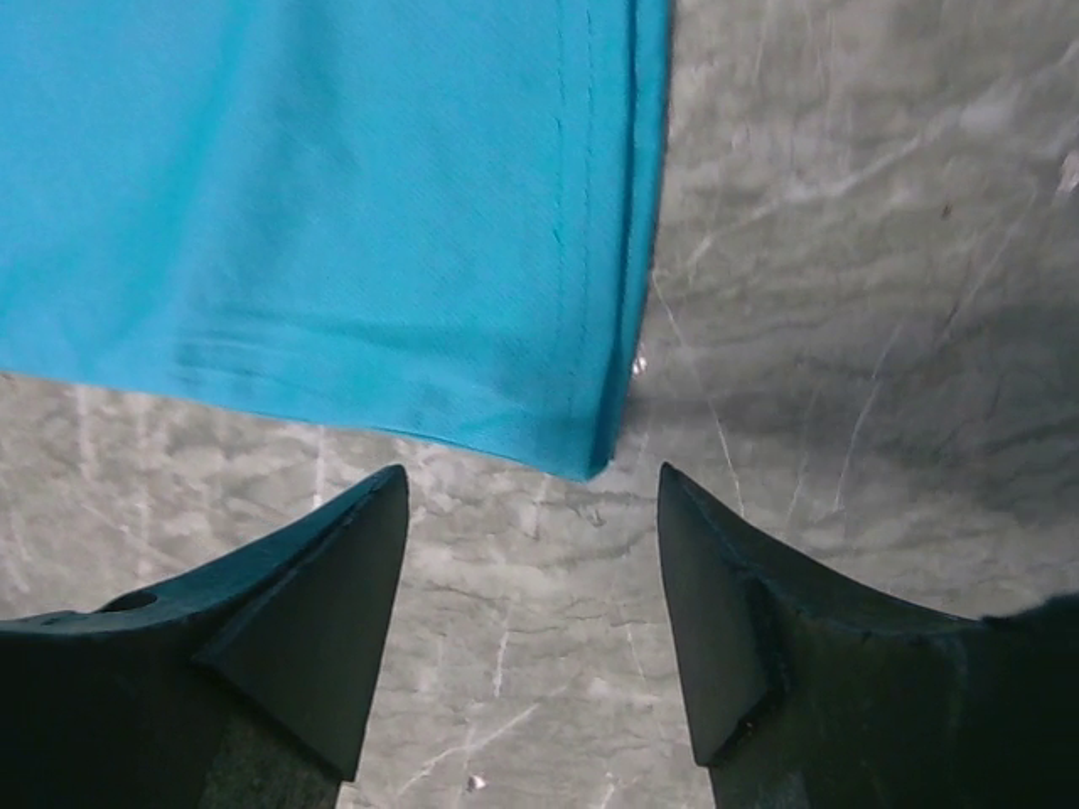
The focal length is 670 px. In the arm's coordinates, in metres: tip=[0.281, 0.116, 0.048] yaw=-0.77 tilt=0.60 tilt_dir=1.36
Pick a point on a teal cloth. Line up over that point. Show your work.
Teal cloth: pixel (368, 214)
Going straight down, the gripper lands at: (573, 430)
Gap right in the picture ≈ -0.059 m
Gap up in the picture ≈ 0.054 m
Picture right, in the arm's axes = (cos(yaw), sin(yaw)) = (cos(-0.77), sin(-0.77)) = (0.718, -0.696)
Picture up, in the arm's axes = (-sin(yaw), cos(yaw)) = (0.696, 0.718)
Move = gap right × picture right + gap up × picture up = -0.059 × (0.718, -0.696) + 0.054 × (0.696, 0.718) = (-0.005, 0.080) m
Target = tip + move = (0.281, 0.116) + (-0.005, 0.080) = (0.276, 0.196) m
Length of the move = √((-0.005)² + 0.080²) = 0.080 m
Lined up already (within 0.02 m)? 0.080 ≥ 0.02, so no
